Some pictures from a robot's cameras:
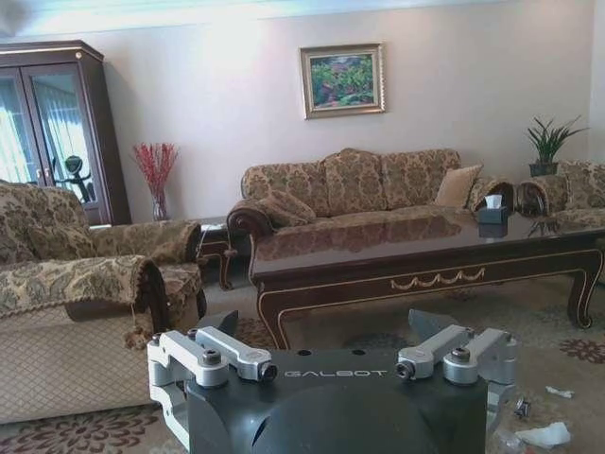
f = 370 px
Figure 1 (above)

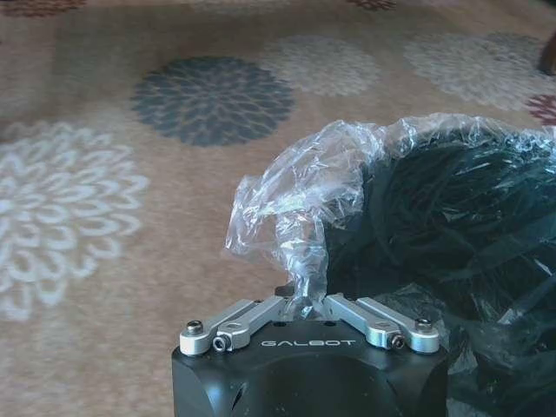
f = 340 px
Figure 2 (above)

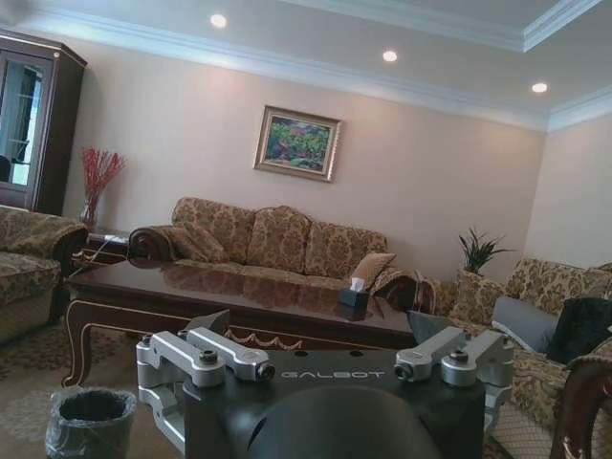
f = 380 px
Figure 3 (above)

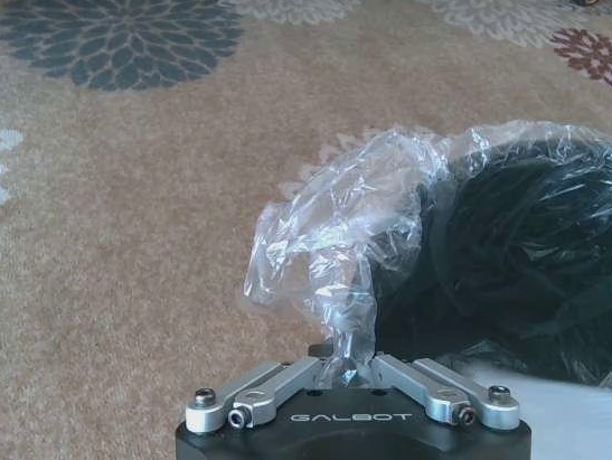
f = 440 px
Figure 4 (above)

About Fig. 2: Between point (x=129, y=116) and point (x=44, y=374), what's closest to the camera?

Point (x=44, y=374) is nearer.

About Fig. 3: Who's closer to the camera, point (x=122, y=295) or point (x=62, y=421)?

point (x=62, y=421)

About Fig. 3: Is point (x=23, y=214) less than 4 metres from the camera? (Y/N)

Y

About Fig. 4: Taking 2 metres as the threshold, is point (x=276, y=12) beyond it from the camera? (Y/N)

N

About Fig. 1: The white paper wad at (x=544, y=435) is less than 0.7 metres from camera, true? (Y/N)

N

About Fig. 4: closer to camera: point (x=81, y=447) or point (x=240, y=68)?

It looks like point (x=81, y=447) is nearer.

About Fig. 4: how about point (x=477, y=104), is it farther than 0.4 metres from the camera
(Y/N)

Y

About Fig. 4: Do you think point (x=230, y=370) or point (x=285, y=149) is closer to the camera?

Point (x=230, y=370), by the look of it.

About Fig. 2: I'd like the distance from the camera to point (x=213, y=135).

0.72 metres.

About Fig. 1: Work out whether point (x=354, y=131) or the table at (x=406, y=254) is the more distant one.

Point (x=354, y=131).

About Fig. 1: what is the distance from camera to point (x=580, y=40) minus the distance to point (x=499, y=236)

1.94 metres behind.

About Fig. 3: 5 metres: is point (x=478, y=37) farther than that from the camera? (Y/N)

N

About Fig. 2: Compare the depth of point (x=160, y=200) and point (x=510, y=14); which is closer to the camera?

Pretty sure it's point (x=160, y=200).

